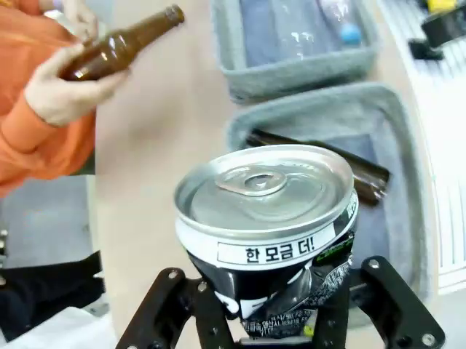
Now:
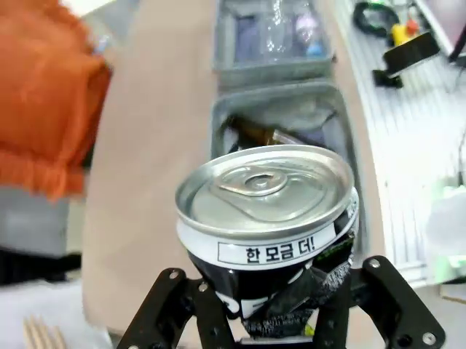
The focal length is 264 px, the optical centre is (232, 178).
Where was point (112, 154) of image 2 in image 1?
[119, 185]
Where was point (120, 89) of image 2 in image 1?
[113, 101]
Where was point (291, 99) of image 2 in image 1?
[331, 104]
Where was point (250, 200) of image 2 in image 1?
moved
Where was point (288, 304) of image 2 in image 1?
on the gripper
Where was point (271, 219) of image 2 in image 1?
moved
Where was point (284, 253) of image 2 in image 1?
moved
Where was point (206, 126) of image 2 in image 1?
[225, 143]
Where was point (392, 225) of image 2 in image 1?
[441, 228]
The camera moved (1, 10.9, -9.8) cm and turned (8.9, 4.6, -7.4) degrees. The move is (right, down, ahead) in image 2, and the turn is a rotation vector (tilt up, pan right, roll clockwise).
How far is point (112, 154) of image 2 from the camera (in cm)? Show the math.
Match in image 1: (119, 185)
Lens distortion: too large to triangulate
Depth by eye ~ 55.3 cm
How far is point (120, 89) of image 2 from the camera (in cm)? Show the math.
Match in image 1: (113, 101)
Lens distortion: too large to triangulate
Depth by eye ~ 61.1 cm
